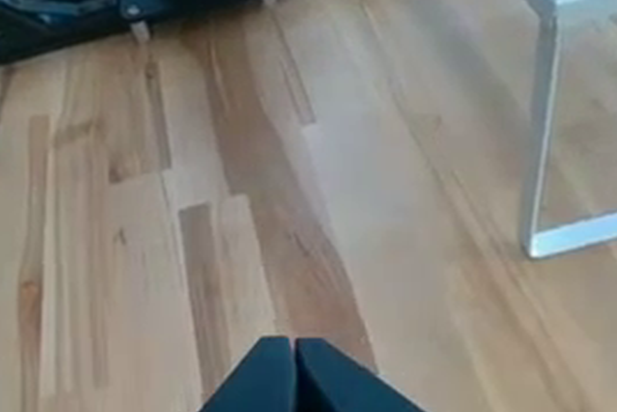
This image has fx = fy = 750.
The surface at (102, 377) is 0.0 centimetres above the table.
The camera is 32.6 centimetres above the table.
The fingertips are 23.2 centimetres off the table.
